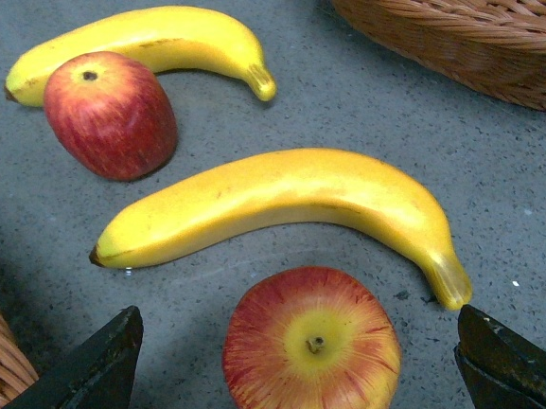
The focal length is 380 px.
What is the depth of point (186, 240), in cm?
19.4
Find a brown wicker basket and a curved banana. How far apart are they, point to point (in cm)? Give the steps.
Brown wicker basket: pixel (498, 46), depth ≈ 19.9 cm
Curved banana: pixel (327, 185), depth ≈ 19.0 cm
Difference across the image ≈ 11.9 cm
Depth difference = 19.9 - 19.0 = 0.9 cm
Straight-line distance = √(difference across the image² + depth difference²) = √(11.9² + 0.9²) = 11.9 cm
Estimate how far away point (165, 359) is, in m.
0.19
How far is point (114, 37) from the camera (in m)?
0.26
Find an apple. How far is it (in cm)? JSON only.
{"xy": [312, 357], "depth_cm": 12.6}
